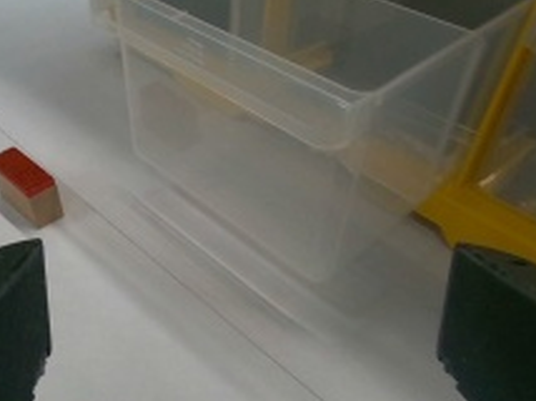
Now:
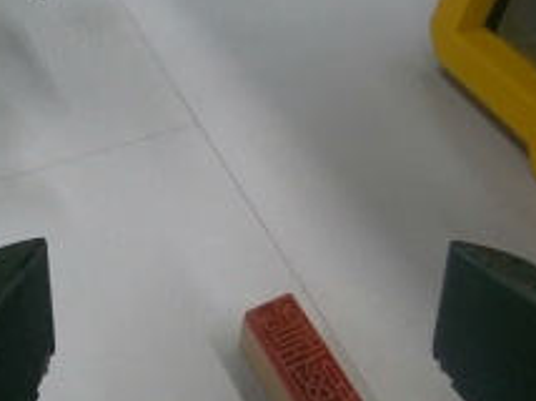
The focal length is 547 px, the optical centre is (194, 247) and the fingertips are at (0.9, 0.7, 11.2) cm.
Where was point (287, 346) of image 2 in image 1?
[12, 166]
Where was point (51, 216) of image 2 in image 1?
out of view
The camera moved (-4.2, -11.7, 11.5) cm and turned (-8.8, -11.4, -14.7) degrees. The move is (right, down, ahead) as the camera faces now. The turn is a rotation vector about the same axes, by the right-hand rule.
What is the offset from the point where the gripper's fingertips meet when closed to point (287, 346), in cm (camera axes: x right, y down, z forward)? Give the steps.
In image 1: (12, 166)
Lens distortion: small
Without the rotation = (12, 166) rotated by (8.8, 11.4, 14.7) degrees = (158, 53)
Disparity in y = 53 - 346 = -293 px
Pixels from centre = 53 - 247 = -194 px
Depth = (focal length · move down - pixels from centre · move ahead) / disparity = (547 · (-11.7) - (-194) · 11.5) / (-293) = (-6399.9 - (-2231)) / (-293) = -4168.9 / (-293) = 14.2 cm
Right of the camera = (x - centre x) · depth / focal length = (287 - 194) · 14.2 / 547 = 2.4 cm
Down from the camera = (y - centre y) · depth / focal length = (346 - 247) · 14.2 / 547 = 2.6 cm
From the fingertips = (right, down, depth) - fingertips = (2.4, 2.6, 14.2) - (0.9, 0.7, 11.2) = (1.5, 1.9, 3.0) cm
Between the fingers? no
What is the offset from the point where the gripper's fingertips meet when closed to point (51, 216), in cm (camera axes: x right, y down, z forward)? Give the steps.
In image 1: out of view, so can't triangulate
Estimated depth ≈ 19.4 cm
Right of the camera = (x - centre x) · depth / focal length = (51 - 194) · 19.4 / 547 = -5.1 cm
Down from the camera = (y - centre y) · depth / focal length = (216 - 247) · 19.4 / 547 = -1.1 cm
From the fingertips = (right, down, depth) - fingertips = (-5.1, -1.1, 19.4) - (0.9, 0.7, 11.2) = (-6.0, -1.8, 8.2) cm
Between the fingers? no
